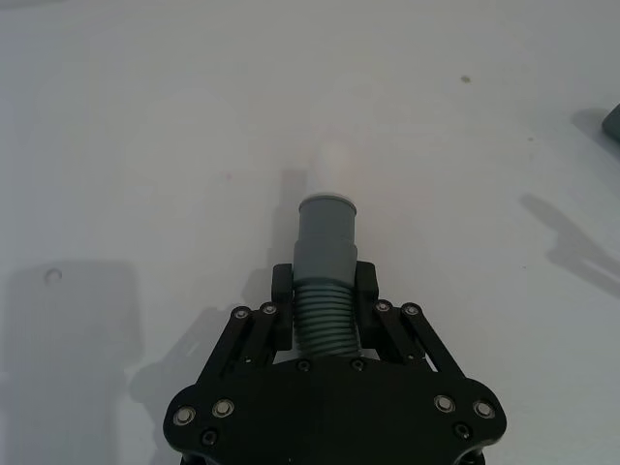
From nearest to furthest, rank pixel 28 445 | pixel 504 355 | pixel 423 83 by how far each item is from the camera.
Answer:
pixel 28 445, pixel 504 355, pixel 423 83

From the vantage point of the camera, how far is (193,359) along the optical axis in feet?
0.427

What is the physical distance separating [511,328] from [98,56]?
0.742 feet

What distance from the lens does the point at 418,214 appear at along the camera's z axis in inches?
6.60

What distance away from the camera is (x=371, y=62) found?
0.211 metres

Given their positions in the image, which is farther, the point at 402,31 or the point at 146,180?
the point at 402,31

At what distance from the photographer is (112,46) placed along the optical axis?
7.60 inches

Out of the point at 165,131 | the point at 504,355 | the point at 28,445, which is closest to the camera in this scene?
the point at 28,445

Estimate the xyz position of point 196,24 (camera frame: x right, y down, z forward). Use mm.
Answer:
(-62, -115, 208)

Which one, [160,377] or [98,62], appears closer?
[160,377]

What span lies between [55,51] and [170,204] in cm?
10.8

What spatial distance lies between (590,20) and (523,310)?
226mm

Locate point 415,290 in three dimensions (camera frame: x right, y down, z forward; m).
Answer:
(0.042, 0.022, 0.151)

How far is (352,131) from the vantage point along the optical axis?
0.186 m

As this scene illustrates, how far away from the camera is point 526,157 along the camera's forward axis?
0.189 meters

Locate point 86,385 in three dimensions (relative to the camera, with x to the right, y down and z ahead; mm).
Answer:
(-72, 49, 122)

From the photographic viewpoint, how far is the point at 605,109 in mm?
212

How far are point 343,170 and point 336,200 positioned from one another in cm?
1.5

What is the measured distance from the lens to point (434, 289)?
0.152 metres

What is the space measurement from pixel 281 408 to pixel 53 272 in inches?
3.93

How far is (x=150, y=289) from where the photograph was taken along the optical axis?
13.9 centimetres

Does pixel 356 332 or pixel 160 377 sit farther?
pixel 356 332

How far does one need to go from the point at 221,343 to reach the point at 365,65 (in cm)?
16.4
